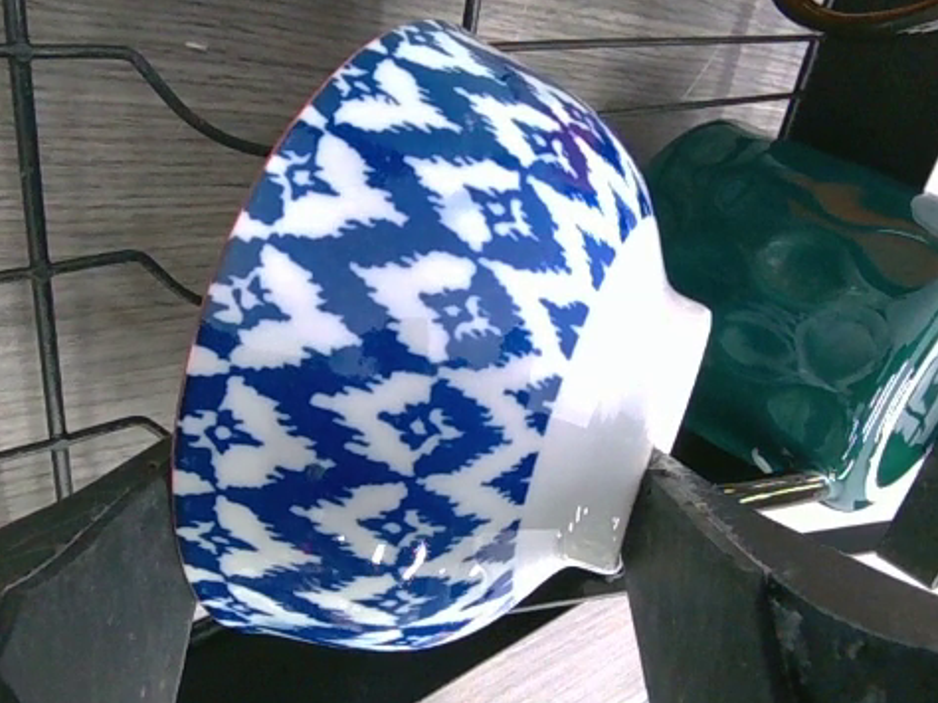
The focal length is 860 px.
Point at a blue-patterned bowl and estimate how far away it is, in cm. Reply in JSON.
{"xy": [450, 345], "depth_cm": 10.6}
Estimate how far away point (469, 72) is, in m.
0.118
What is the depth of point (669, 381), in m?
0.132
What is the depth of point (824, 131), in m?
0.273
